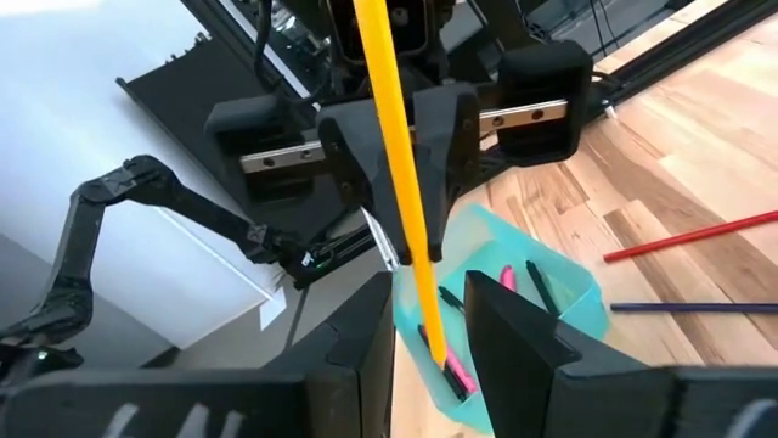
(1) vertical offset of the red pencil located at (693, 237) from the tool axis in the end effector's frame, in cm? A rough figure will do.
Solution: down: 10 cm
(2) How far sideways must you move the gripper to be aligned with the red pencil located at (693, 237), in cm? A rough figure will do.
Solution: right: 29 cm
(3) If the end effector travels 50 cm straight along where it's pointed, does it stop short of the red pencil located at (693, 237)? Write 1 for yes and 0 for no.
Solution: 0
